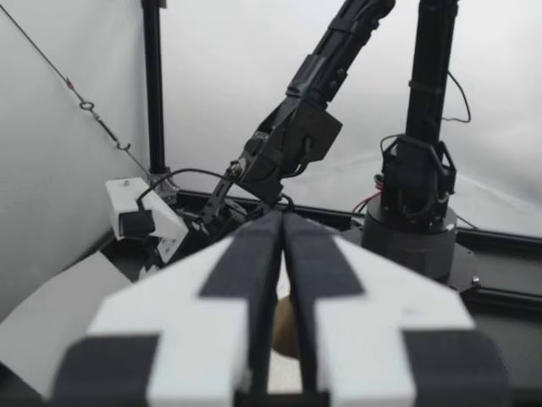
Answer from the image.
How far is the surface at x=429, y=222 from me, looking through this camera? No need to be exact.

~64 centimetres

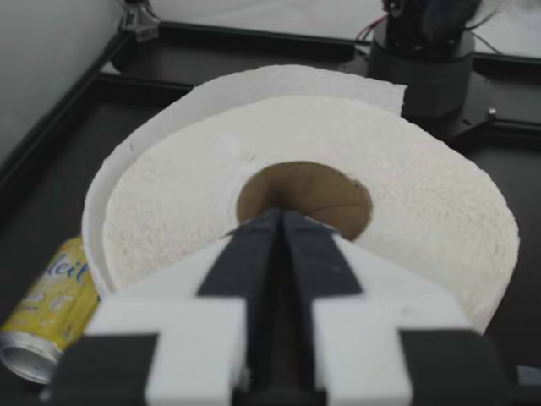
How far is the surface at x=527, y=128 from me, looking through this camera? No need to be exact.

~59 centimetres

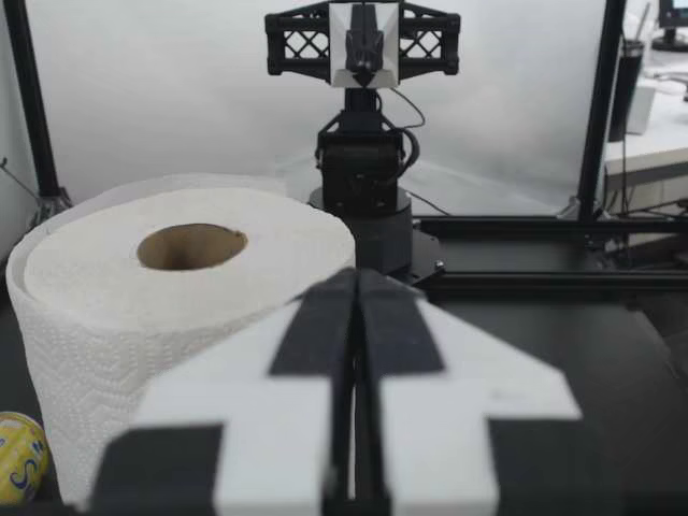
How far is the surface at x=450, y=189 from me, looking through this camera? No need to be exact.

~97 centimetres

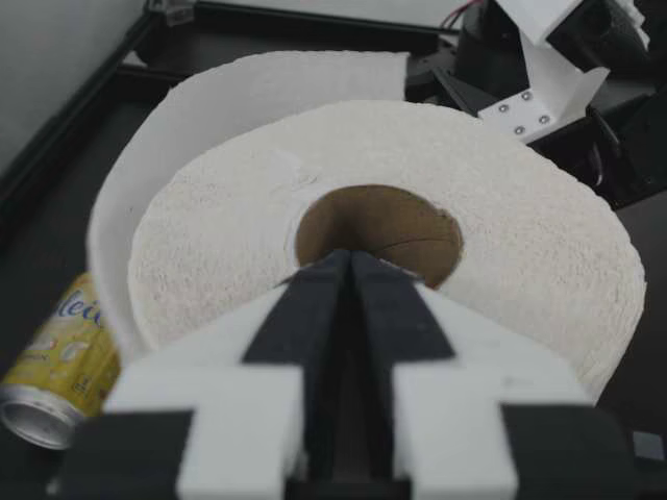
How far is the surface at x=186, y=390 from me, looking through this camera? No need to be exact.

~7 centimetres

